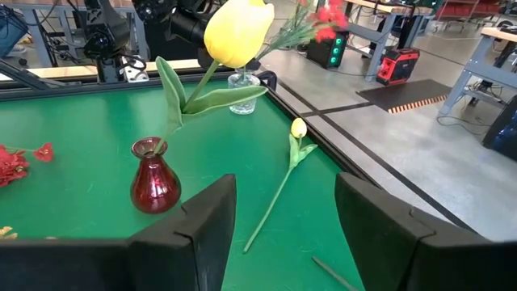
Q: Which vertical direction in the frame gets the red vase at 155,176 over to the yellow tulip at 239,31?
A: up
Q: Taking the red vase at 155,176 as the reference, is the yellow tulip at 239,31 farther or closer from the camera's point of view?
A: closer
Q: In relation to the red vase at 155,176, is the yellow tulip at 239,31 right or left in the image?
A: right
